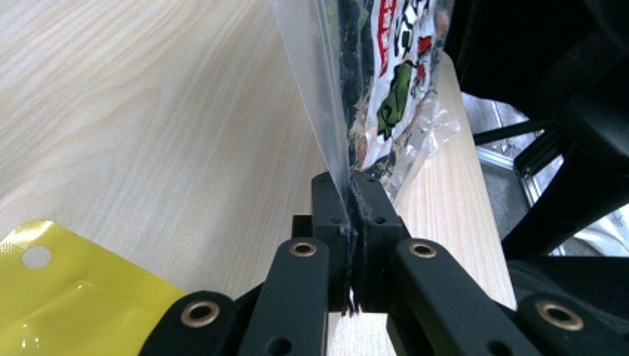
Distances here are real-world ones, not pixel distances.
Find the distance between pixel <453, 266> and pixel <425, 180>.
Roughly 0.161 m
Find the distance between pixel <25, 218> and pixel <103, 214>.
Roughly 0.028 m
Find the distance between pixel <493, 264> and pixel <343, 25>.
Roughly 0.169 m
